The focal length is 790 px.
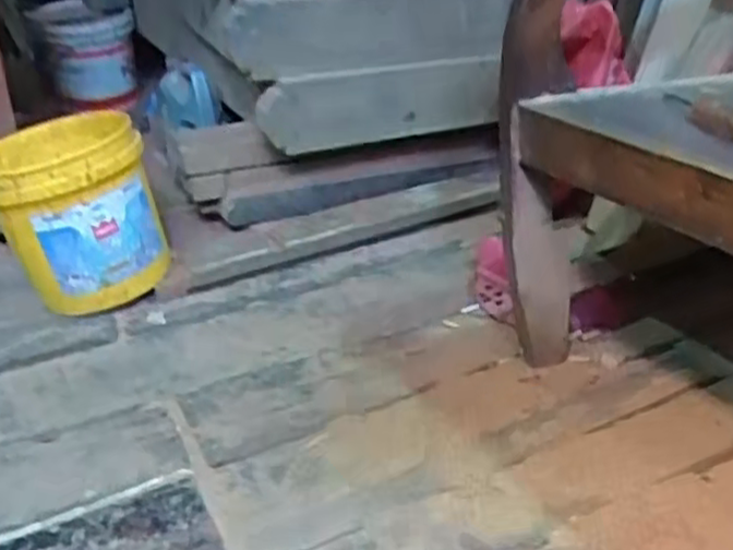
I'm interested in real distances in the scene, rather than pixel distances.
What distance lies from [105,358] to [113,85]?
156.1cm

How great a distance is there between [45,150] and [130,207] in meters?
0.232

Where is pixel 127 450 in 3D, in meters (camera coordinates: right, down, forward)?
(-0.300, 0.219, 1.001)

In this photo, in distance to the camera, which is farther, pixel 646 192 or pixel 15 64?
pixel 15 64

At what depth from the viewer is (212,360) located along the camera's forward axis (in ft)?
3.839

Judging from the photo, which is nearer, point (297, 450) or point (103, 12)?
point (297, 450)

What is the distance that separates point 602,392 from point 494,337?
18.9cm

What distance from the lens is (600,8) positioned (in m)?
1.427

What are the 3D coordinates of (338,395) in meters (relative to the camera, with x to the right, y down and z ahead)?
(-0.038, 0.164, 1.081)

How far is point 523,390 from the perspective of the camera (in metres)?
1.048

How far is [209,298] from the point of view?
4.266ft

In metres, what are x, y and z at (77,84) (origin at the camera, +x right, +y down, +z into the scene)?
(-0.920, -0.607, 2.552)

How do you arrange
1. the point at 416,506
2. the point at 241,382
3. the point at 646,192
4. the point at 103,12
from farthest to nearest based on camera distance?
the point at 103,12 → the point at 241,382 → the point at 416,506 → the point at 646,192

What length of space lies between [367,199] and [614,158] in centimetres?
71.4

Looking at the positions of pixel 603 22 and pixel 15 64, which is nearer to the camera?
pixel 603 22

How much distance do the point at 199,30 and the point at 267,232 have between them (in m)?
0.505

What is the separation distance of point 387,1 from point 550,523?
0.707 m

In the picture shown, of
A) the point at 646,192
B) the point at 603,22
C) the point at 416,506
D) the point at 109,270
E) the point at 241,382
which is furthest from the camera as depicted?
the point at 603,22

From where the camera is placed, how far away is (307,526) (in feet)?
2.889

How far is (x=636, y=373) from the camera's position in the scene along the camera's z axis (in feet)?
3.603

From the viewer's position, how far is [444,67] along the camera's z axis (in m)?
1.460

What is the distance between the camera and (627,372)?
1102 mm

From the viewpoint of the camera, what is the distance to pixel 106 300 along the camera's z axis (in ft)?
4.271
